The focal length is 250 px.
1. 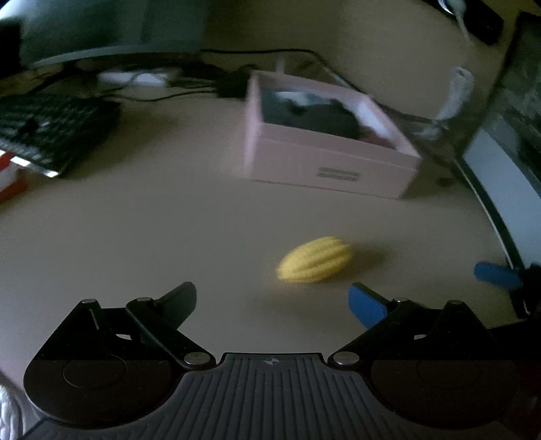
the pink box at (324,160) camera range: 0.252 metres
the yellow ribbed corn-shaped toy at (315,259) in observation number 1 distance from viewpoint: 0.186 metres
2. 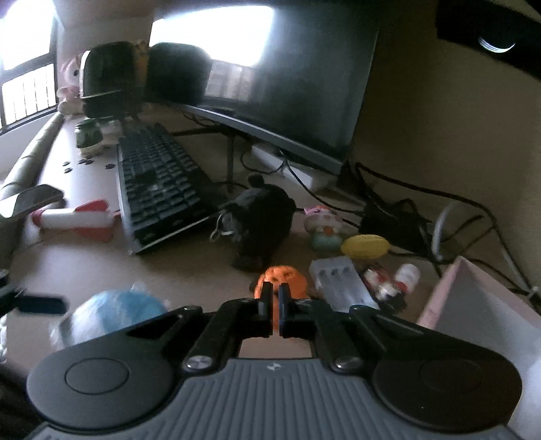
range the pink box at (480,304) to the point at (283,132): 0.340 metres
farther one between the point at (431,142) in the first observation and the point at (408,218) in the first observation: the point at (431,142) in the first observation
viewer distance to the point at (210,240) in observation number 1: 0.206 metres
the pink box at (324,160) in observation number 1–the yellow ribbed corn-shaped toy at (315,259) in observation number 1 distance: 0.116 metres
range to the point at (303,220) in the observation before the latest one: 0.243 metres
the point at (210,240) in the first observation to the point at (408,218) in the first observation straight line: 0.236 metres
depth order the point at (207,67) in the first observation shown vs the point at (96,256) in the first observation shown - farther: the point at (207,67) in the first observation shown
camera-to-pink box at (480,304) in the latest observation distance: 0.217 metres
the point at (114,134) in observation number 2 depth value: 0.623 metres
